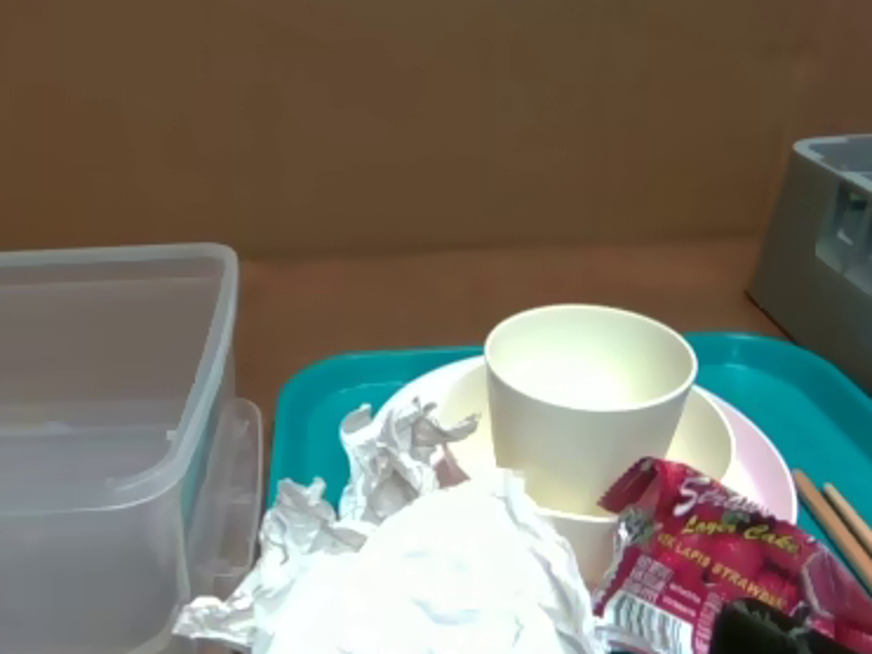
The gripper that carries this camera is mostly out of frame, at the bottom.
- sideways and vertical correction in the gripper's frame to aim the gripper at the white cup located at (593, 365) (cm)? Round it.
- 10cm to the right and 7cm down.
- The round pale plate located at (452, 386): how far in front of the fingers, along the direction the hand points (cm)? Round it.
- Approx. 29cm.
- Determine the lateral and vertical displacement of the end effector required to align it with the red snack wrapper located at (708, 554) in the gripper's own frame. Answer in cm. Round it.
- 12cm to the right and 10cm down.
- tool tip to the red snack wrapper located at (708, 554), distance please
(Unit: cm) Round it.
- Approx. 21cm.
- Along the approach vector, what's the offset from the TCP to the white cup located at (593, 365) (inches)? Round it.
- Approx. 8in.
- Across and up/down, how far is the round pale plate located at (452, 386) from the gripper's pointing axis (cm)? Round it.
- 6cm to the right and 12cm down.
